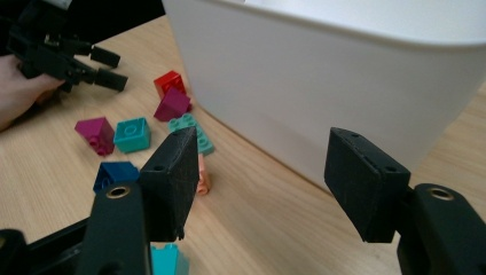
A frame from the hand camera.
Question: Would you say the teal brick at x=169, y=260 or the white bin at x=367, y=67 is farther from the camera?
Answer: the teal brick

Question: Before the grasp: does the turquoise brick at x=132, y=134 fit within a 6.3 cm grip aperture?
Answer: yes

